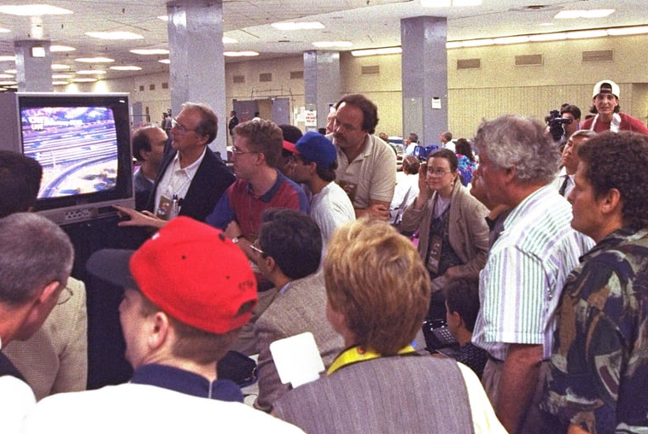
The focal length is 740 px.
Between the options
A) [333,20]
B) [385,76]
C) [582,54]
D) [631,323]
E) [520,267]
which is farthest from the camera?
[385,76]

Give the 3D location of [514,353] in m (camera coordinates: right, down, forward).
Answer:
(0.56, 0.40, 2.18)

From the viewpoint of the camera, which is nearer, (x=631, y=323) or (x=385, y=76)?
(x=631, y=323)

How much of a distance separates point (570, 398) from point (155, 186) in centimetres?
288

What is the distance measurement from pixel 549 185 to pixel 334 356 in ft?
2.90

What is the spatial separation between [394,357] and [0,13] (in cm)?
1261

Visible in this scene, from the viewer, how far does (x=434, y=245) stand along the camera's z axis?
4483 mm

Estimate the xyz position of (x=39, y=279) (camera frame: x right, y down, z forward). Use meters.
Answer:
(-0.65, 0.14, 1.70)

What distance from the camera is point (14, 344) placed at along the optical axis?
6.69ft

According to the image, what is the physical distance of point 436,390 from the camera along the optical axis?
4.84 ft

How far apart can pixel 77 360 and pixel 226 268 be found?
1.15 metres

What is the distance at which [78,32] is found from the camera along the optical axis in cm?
1519

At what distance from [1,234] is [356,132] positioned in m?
2.90

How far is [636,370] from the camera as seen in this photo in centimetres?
182

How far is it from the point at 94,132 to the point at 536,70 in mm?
17041

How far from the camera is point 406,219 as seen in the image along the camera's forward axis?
4.87m

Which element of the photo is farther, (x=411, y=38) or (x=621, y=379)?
(x=411, y=38)

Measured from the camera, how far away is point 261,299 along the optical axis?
3132 millimetres

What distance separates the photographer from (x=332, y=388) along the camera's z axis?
144cm

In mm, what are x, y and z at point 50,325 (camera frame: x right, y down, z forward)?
(-785, 311, 2133)

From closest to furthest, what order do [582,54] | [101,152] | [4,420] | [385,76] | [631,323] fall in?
[4,420] → [631,323] → [101,152] → [582,54] → [385,76]

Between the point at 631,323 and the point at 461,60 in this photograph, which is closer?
the point at 631,323

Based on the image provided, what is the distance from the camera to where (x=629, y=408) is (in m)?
1.85
